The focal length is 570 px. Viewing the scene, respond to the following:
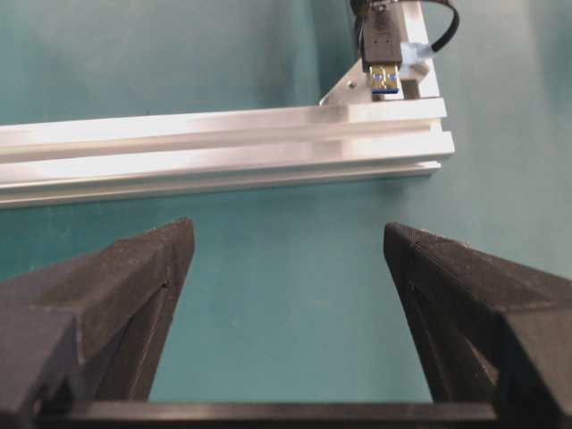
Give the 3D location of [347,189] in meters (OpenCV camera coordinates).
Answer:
(0.036, -0.011, 0.292)

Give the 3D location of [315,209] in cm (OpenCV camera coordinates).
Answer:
(2.0, -0.1, 28.7)

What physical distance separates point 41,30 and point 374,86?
0.18 m

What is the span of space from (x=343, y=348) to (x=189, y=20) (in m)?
0.19

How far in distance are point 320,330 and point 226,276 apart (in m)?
0.05

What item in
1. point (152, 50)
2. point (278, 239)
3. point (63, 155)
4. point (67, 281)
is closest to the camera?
point (67, 281)

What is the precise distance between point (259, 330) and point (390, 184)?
0.10 meters

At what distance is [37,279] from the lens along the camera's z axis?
11.2 cm

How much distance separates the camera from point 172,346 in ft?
0.86

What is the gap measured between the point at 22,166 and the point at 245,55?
0.13 meters

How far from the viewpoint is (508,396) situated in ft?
0.29

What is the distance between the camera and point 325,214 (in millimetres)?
287

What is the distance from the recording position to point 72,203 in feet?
0.90

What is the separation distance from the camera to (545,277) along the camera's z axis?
0.11 meters

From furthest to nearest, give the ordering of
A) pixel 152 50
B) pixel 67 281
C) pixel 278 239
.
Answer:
pixel 152 50
pixel 278 239
pixel 67 281

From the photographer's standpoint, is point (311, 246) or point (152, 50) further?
point (152, 50)

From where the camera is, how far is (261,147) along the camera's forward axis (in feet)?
0.86

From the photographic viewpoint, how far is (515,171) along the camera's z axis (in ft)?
0.99

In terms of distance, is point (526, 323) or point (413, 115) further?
point (413, 115)

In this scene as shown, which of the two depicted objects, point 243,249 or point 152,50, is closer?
point 243,249

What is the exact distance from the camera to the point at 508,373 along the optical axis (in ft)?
0.29

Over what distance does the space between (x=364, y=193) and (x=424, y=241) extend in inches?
6.16

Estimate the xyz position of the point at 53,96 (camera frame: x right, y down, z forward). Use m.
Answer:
(-0.116, -0.060, 0.294)
